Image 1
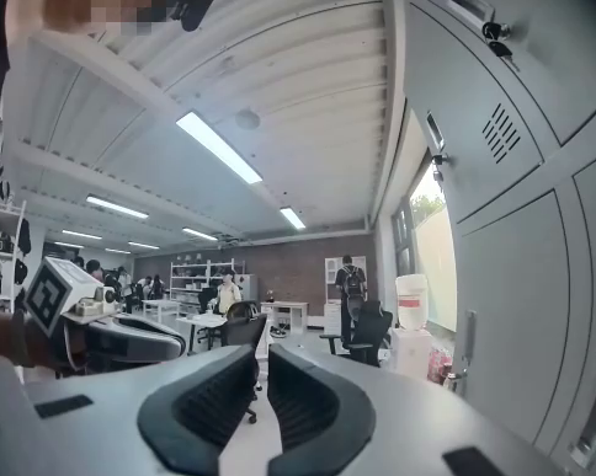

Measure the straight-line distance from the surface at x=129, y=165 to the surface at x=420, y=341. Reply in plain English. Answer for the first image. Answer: distance from the surface at x=129, y=165 to the surface at x=420, y=341 is roughly 3.89 metres
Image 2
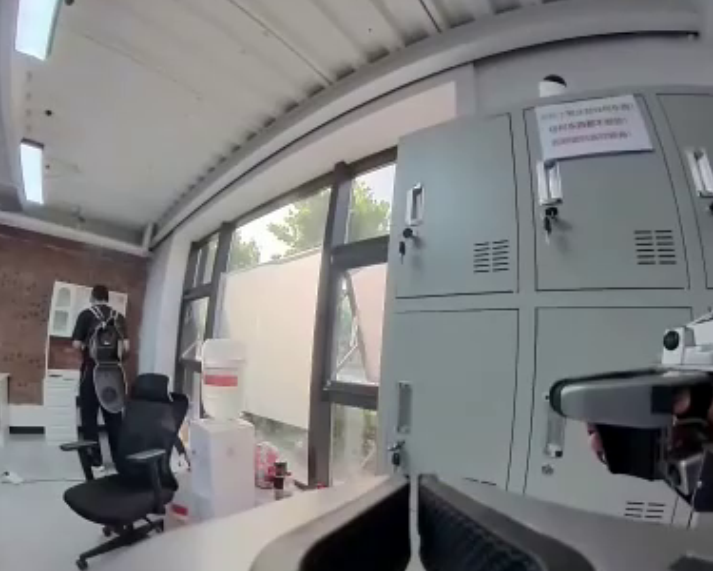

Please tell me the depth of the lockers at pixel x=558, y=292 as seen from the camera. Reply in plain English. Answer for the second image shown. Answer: Looking through the camera, the lockers at pixel x=558, y=292 is about 0.42 metres away.
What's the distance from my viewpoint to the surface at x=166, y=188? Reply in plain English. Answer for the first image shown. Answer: The distance from the camera to the surface at x=166, y=188 is 2.74 metres.
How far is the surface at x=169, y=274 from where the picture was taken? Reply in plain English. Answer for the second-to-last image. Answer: In camera coordinates, the surface at x=169, y=274 has a depth of 4.56 metres.
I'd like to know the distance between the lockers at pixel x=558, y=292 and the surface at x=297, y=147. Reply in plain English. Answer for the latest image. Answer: From the lockers at pixel x=558, y=292 to the surface at x=297, y=147 it is 1.96 metres.
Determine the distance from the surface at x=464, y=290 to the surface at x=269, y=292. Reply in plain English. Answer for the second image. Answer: Measured point to point, the surface at x=464, y=290 and the surface at x=269, y=292 are 2.02 metres apart.
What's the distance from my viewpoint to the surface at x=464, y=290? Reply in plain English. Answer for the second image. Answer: From where the picture was taken, the surface at x=464, y=290 is about 0.53 metres away.
